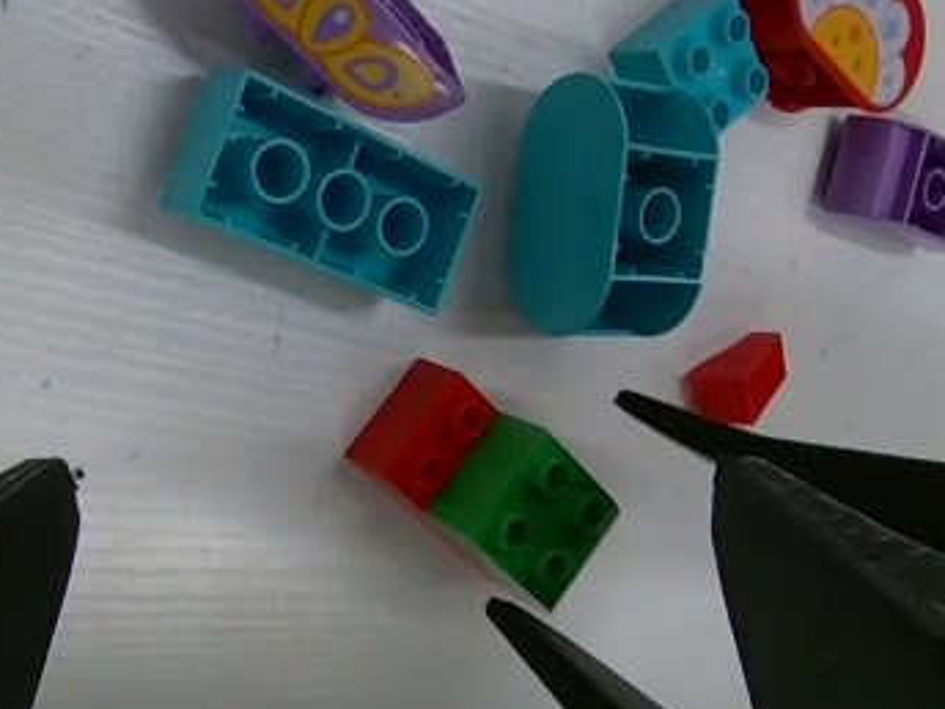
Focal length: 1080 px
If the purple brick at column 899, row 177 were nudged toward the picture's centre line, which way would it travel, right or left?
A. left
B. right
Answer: A
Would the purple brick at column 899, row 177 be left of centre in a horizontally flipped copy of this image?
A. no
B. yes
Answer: B
